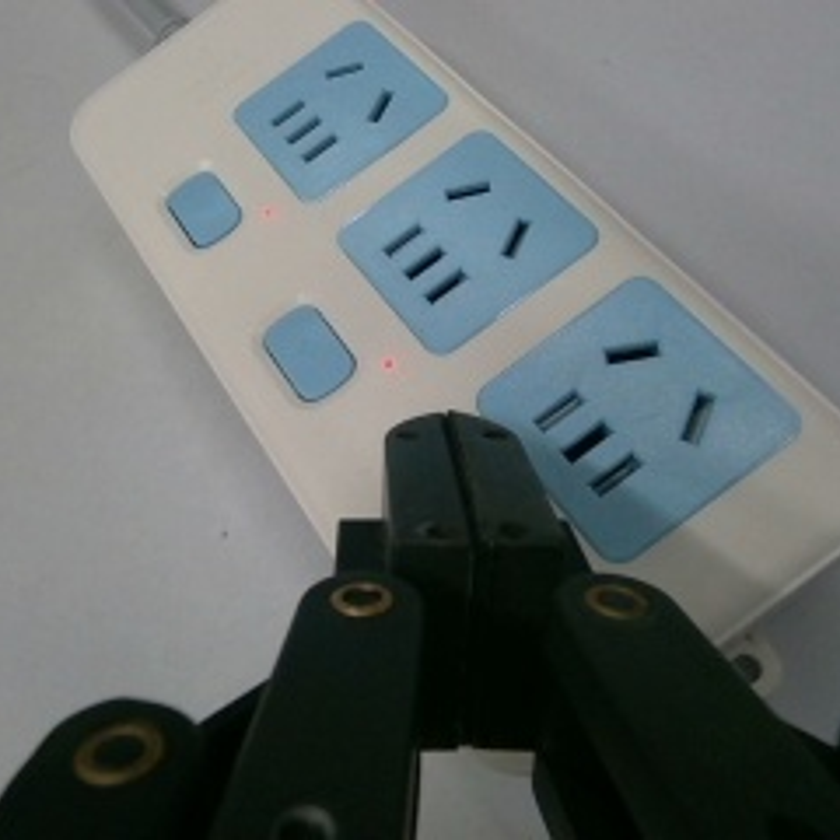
open gripper how much for the small blue switch @ (313, 358)? Tell me briefly.
Probably around 1.1 cm.
Checking: how far is the small blue switch @ (313, 358) from my camera right now? Tell me briefly.
Approximately 13.0 cm.
